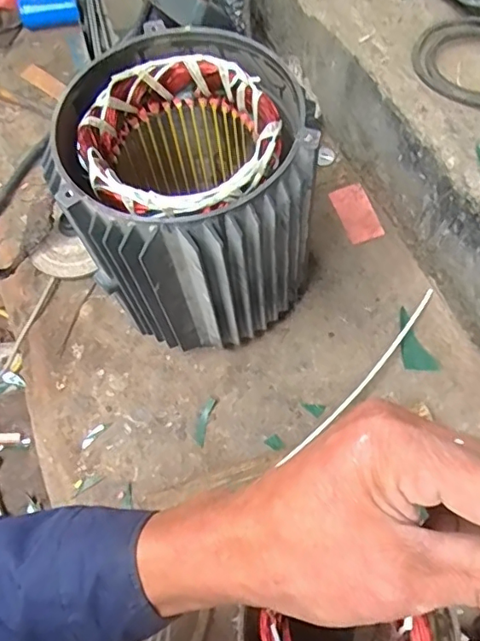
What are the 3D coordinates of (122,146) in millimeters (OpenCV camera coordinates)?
(-119, -175, 536)

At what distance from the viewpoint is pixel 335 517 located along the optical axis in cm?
18.9

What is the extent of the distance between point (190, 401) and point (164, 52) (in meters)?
0.381

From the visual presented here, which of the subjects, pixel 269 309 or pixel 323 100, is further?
pixel 323 100

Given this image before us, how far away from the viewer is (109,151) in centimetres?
52.1

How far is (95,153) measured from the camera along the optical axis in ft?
1.549

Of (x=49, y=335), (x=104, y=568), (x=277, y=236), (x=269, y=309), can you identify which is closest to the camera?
(x=104, y=568)

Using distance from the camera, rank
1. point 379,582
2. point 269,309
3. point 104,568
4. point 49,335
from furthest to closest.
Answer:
1. point 49,335
2. point 269,309
3. point 104,568
4. point 379,582

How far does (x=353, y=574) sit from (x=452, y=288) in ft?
1.744

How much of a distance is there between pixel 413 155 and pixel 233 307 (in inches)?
10.98

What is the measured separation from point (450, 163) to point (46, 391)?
548 mm

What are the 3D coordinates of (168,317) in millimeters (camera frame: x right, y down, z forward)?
(-76, -3, 562)

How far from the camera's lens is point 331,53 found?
696 mm

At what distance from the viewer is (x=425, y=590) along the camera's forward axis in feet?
0.593

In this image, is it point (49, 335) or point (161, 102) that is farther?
point (49, 335)

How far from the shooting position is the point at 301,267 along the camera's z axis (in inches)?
24.28

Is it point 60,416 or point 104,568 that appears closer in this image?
point 104,568

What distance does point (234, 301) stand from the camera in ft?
1.813

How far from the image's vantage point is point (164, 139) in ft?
1.898

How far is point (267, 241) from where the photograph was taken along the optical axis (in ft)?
1.600

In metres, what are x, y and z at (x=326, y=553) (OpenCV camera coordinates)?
(0.030, 0.082, 0.188)

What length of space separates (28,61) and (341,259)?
25.41 inches
